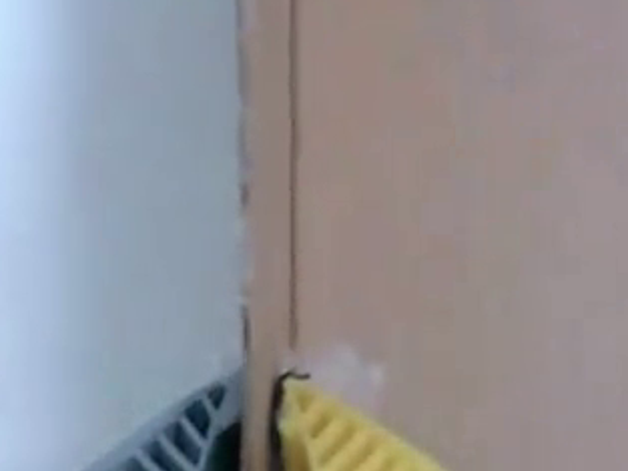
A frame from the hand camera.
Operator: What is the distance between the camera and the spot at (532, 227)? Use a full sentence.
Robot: Relative to the camera, the spot at (532, 227) sits at a depth of 5.6 in.
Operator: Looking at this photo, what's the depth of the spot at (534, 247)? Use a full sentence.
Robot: The z-distance from the camera to the spot at (534, 247) is 5.6 in.
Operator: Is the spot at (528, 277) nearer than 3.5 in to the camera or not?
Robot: No
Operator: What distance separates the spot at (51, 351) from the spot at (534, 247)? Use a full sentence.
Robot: Measured point to point, the spot at (51, 351) and the spot at (534, 247) are 3.0 in apart.
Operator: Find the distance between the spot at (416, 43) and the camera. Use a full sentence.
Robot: Seen from the camera, the spot at (416, 43) lies at a depth of 5.5 in.
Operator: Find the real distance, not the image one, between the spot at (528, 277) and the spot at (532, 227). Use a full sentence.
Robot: The vector from the spot at (528, 277) to the spot at (532, 227) has a length of 0.3 in.
